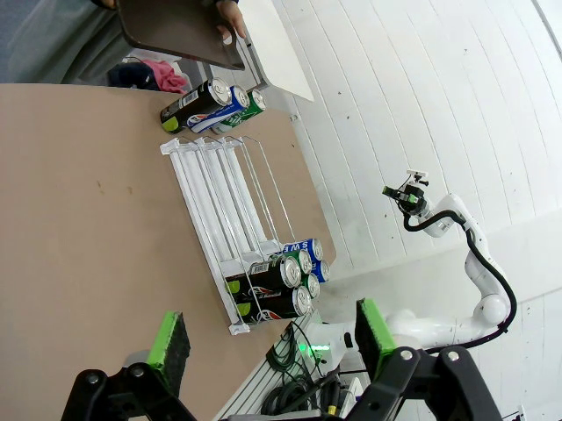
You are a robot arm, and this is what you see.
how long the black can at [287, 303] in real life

13.2 cm

